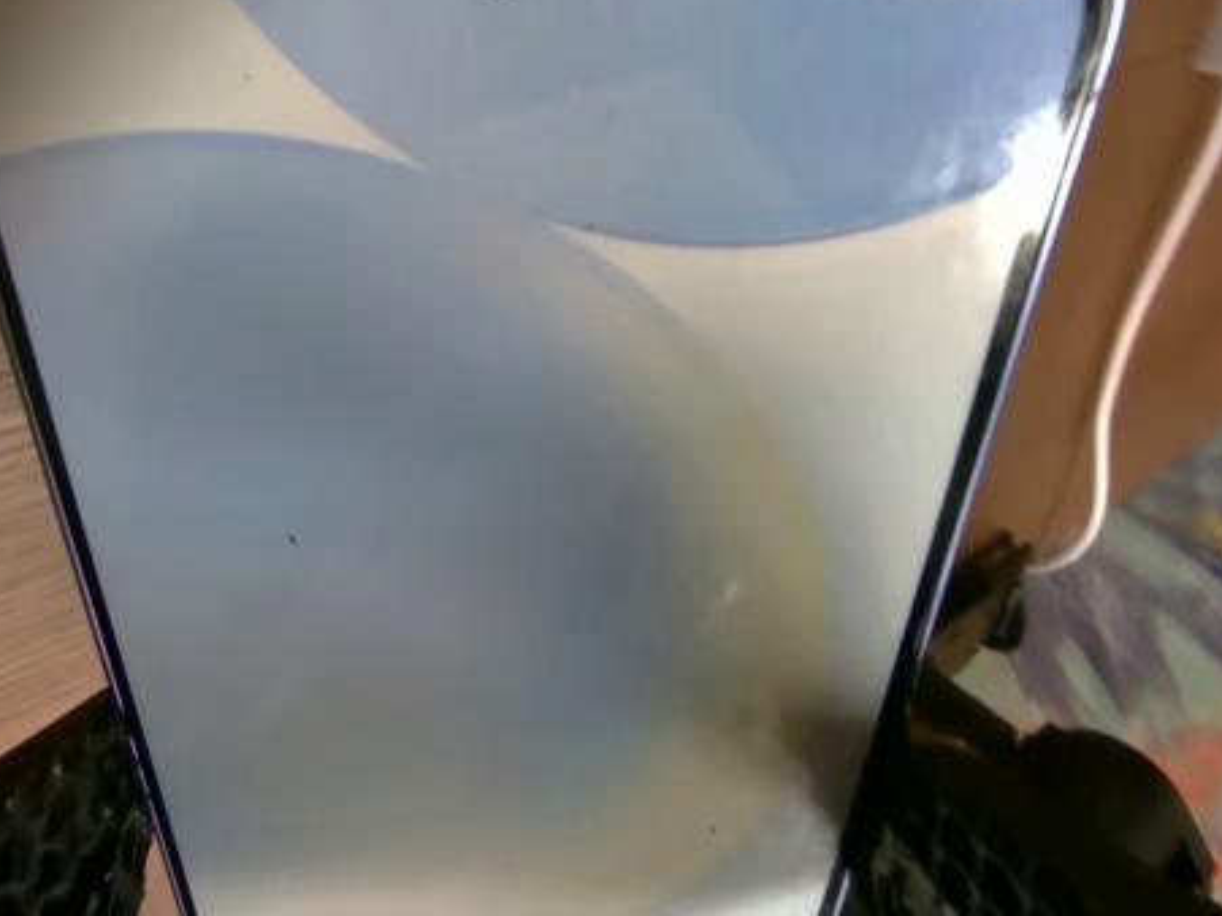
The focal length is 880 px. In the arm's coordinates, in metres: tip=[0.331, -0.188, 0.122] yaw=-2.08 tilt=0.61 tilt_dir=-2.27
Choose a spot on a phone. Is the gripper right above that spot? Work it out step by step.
Phone: at (516, 242)
Where the gripper would land: (513, 741)
Offset right in the image: about -0.001 m
Offset up in the image: about 0.057 m
Image right, in the arm's axes = (cos(yaw), sin(yaw)) = (cos(-2.08), sin(-2.08)) = (-0.487, -0.873)
Image up, in the arm's axes = (-sin(yaw), cos(yaw)) = (0.873, -0.487)
Move = offset right * image right + offset up * image up = -0.001 * (-0.487, -0.873) + 0.057 * (0.873, -0.487) = (0.050, -0.027) m
Goal = tip + move = (0.331, -0.188) + (0.050, -0.027) = (0.381, -0.215) m
Length of the move = sqrt(0.050^2 + (-0.027)^2) = 0.057 m
Lined up (within 0.02 m)? 0.057 >= 0.02, so no
